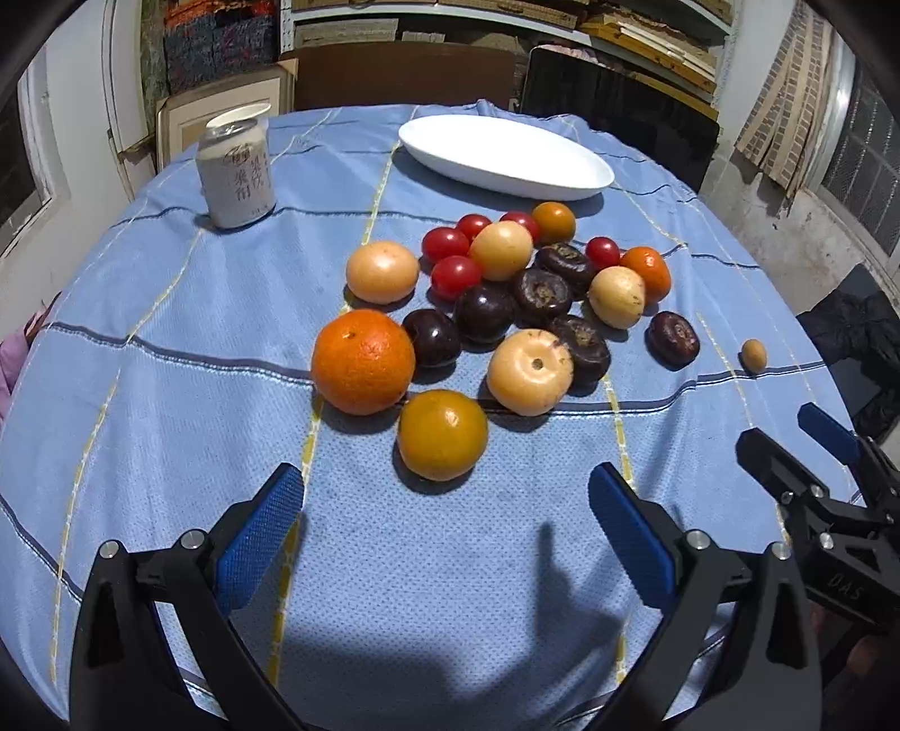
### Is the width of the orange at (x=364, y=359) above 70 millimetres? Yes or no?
No

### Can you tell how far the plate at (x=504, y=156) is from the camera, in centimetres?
38 centimetres

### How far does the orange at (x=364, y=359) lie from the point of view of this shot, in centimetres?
14 centimetres

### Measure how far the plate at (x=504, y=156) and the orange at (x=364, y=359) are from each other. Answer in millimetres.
379 millimetres

